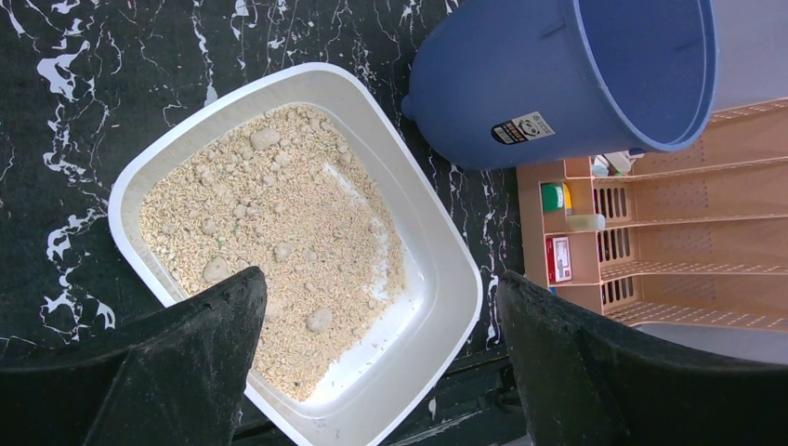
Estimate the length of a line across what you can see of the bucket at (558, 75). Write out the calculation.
Real span ~ 32.5 cm
Edges: (409, 84), (715, 84)
Span in pixels = 715 - 409 = 306 px
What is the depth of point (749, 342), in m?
0.651
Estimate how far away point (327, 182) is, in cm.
47.4
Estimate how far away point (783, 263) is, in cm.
60.4
